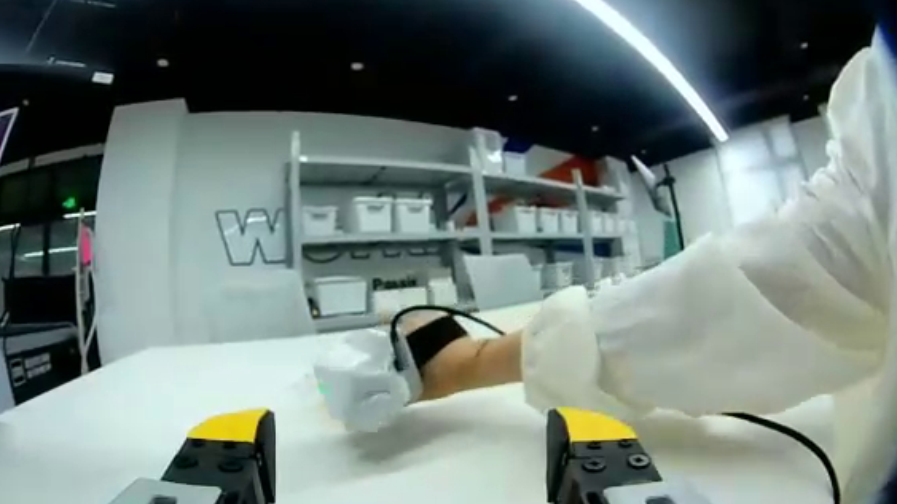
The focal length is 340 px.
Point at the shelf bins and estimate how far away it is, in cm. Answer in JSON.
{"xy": [368, 216], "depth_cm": 235.4}
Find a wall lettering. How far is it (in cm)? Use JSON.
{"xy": [252, 235], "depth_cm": 264.4}
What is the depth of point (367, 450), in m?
0.266
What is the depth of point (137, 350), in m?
1.929
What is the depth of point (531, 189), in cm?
321.0
